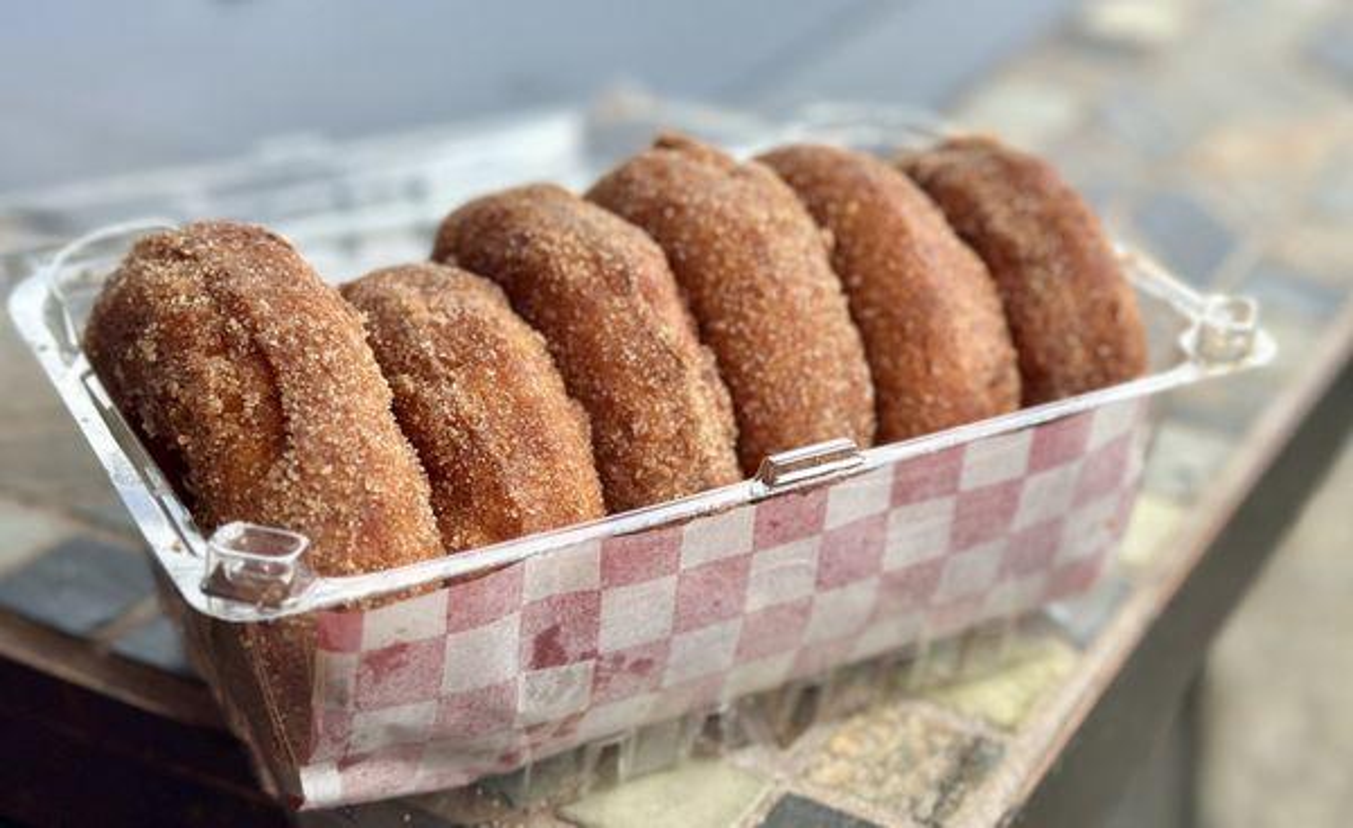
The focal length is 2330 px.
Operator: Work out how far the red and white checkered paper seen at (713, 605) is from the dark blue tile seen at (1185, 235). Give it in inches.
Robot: about 14.7 in
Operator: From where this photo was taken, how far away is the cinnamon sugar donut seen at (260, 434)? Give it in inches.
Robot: about 15.6 in
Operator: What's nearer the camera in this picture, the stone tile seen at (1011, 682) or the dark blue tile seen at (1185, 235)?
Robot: the stone tile
